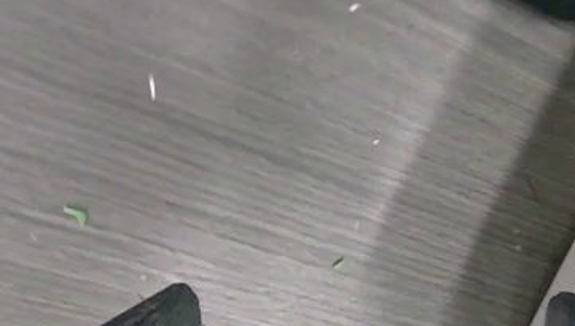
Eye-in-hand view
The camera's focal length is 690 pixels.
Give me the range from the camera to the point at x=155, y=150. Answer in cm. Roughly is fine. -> About 23 centimetres.
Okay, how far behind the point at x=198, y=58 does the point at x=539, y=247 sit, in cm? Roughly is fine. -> About 3 centimetres.
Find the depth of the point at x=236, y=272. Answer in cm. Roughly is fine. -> About 24 centimetres.
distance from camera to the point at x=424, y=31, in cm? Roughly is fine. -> About 23 centimetres.
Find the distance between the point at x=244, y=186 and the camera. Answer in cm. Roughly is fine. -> About 23 centimetres.
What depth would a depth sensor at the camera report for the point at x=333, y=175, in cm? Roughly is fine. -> About 24 centimetres.
